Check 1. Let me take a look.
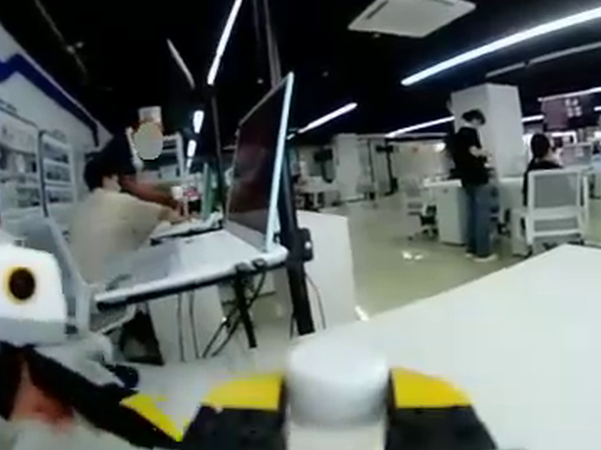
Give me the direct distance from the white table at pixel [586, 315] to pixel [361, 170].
5.21 m

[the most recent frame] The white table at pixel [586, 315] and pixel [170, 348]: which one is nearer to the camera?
the white table at pixel [586, 315]

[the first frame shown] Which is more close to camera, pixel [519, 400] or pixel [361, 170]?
pixel [519, 400]

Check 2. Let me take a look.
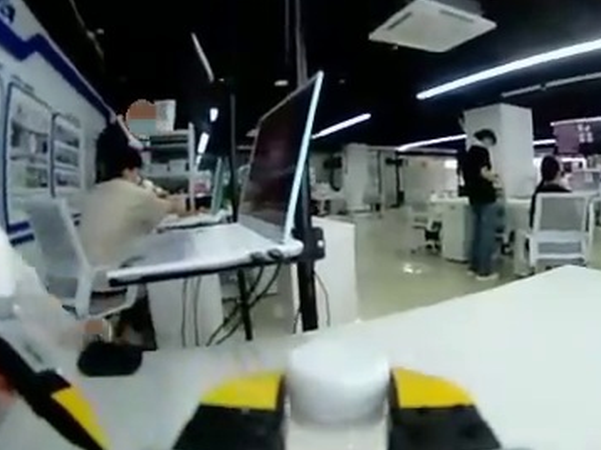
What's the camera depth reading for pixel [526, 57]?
3.24 m

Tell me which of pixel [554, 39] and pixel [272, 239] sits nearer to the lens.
pixel [272, 239]

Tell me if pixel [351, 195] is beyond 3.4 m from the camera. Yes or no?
yes

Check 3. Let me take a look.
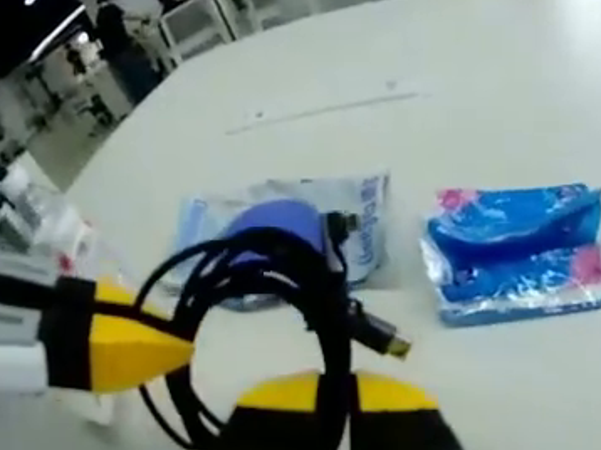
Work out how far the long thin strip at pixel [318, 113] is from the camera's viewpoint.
0.45 m

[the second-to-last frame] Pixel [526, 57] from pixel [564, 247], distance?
2.61 m

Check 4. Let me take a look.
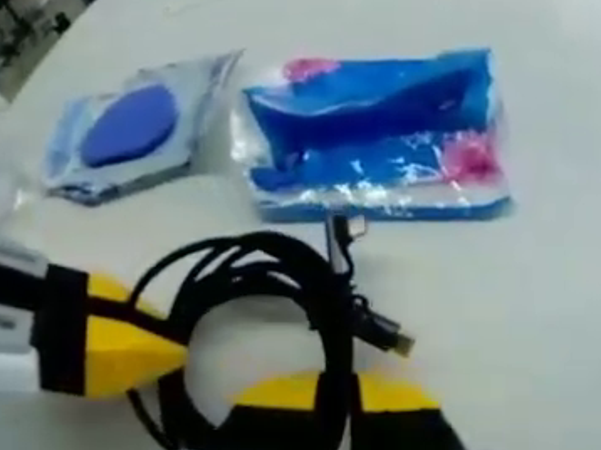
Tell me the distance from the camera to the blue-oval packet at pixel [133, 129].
0.25 m

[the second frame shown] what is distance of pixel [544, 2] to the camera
2.18 m

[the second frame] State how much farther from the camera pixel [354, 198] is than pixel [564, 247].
3.32 m

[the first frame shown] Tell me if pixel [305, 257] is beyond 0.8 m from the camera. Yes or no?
no

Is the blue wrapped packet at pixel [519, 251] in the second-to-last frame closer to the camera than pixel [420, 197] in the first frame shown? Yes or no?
yes

